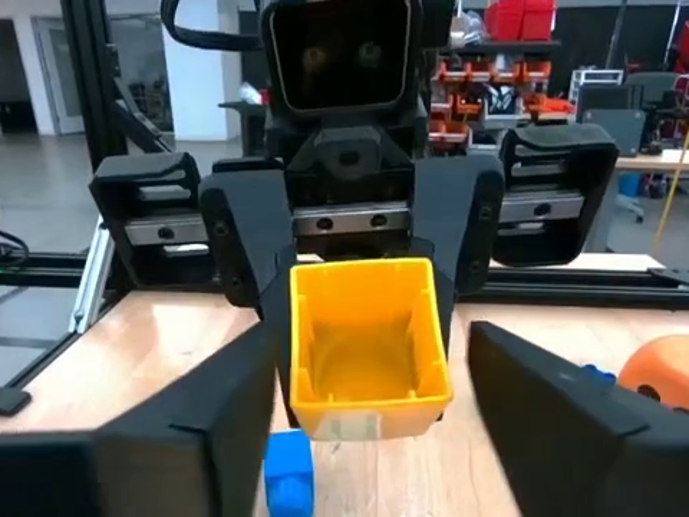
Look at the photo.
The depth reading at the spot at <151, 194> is 17cm.
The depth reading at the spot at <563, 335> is 50cm.
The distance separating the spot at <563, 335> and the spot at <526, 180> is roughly 39cm.
